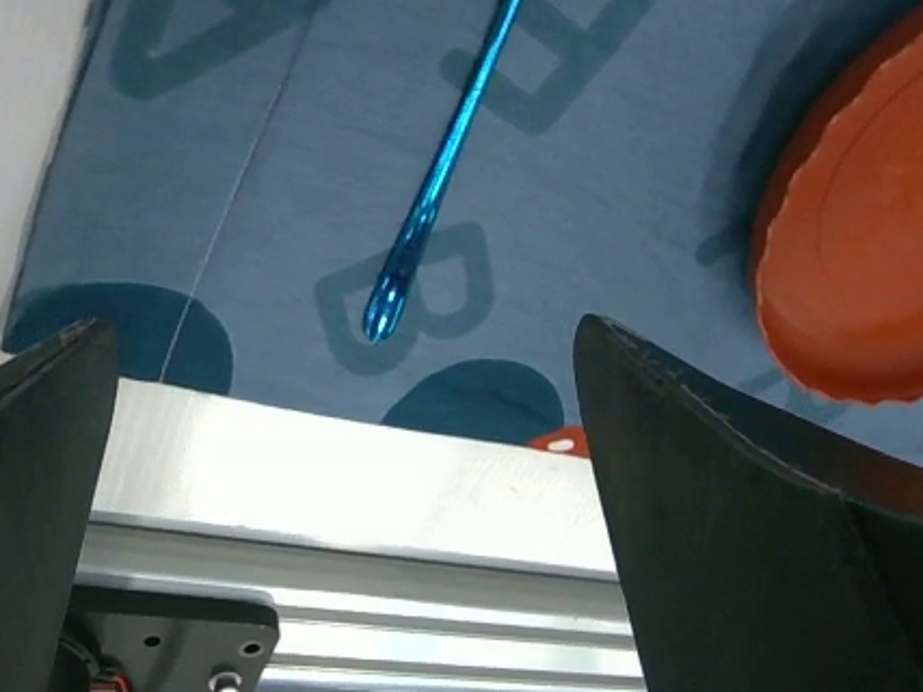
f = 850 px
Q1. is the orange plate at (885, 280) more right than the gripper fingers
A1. yes

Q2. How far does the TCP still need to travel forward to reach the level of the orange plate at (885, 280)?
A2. About 0.100m, forward only.

